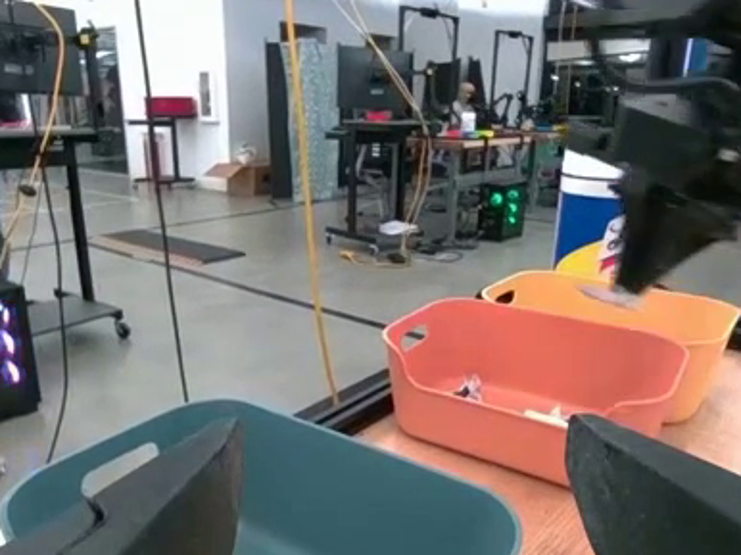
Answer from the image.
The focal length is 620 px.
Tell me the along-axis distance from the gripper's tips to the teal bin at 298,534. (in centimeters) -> about 19 cm
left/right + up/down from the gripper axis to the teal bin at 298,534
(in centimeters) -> left 4 cm / down 17 cm
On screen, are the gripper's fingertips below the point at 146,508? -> no
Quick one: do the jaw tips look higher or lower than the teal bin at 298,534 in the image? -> higher
